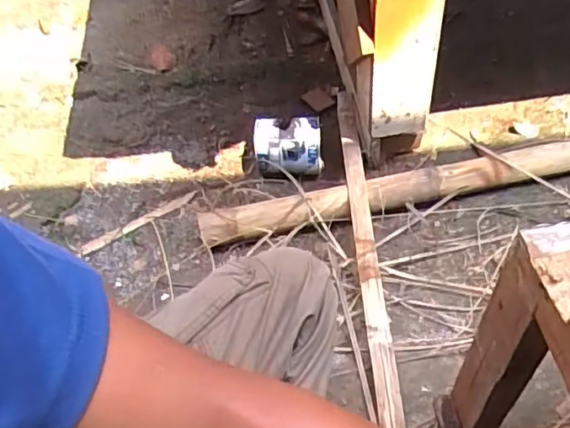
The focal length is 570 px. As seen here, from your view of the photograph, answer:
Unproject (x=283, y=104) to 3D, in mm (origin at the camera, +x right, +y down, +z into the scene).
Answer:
(-3, -250, 1294)

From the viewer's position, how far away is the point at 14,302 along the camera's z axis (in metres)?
0.25

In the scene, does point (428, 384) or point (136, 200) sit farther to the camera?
point (136, 200)

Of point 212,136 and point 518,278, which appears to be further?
point 212,136

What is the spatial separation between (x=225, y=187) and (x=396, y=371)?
19.76 inches

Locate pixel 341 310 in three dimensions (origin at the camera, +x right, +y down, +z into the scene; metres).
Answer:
(0.094, 0.160, 0.940)

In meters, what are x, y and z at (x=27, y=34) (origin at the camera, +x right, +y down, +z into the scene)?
(-0.691, -0.481, 1.568)

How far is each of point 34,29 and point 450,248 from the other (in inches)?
49.24

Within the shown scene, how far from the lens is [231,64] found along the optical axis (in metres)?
1.40

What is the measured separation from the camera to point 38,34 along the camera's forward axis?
155.9 centimetres

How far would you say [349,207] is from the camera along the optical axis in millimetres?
1012

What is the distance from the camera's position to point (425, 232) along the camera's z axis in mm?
1028

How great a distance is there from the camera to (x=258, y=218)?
1.01 metres

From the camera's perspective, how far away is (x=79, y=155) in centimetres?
123.7

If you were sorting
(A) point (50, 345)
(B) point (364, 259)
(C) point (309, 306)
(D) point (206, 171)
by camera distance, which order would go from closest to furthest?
1. (A) point (50, 345)
2. (C) point (309, 306)
3. (B) point (364, 259)
4. (D) point (206, 171)

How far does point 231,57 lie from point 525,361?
1081 mm

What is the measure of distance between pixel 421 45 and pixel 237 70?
1.918 feet

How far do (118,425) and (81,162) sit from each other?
1024mm

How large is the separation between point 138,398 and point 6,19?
65.11 inches

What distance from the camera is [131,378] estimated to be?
27.7 cm

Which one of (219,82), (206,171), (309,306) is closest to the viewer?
(309,306)

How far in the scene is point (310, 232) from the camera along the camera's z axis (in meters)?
1.01

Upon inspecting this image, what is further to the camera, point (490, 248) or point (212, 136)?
point (212, 136)
